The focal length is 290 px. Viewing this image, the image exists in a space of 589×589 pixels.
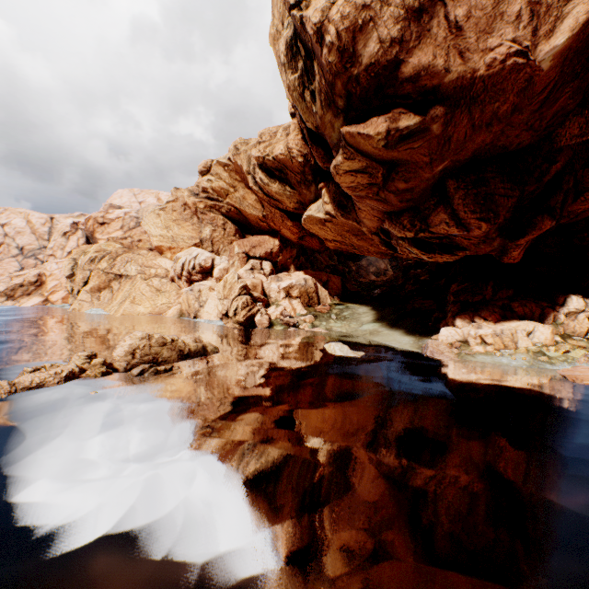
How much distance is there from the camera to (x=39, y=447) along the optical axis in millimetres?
11969

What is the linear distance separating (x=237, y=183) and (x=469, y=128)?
43574 mm

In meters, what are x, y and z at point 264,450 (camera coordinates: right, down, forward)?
(-1.25, 6.52, 12.31)

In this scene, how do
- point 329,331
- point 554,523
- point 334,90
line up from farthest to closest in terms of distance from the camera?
point 329,331 → point 334,90 → point 554,523

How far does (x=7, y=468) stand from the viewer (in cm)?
1059

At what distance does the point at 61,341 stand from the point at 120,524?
3025 cm

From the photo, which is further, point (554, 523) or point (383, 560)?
point (554, 523)

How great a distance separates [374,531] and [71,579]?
758 cm

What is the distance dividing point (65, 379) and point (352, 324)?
3561 centimetres

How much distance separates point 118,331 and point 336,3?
39.7 metres

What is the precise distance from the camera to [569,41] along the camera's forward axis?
1736 cm

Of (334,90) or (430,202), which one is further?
(430,202)

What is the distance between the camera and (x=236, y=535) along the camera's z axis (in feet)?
26.8

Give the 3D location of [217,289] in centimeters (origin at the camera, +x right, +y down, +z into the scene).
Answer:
(-1224, -81, 4691)

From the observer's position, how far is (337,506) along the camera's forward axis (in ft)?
30.5

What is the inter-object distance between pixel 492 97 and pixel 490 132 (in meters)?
3.49

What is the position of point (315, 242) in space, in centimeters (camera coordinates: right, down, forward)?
(409, -1027, 5819)

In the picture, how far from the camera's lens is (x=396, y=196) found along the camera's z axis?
2830 centimetres

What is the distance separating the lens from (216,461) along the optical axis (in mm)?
11445

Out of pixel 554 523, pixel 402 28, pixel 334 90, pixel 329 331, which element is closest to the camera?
pixel 554 523

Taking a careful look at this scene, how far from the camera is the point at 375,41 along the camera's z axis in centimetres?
1948

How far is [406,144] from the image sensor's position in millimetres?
22172

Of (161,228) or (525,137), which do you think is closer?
(525,137)
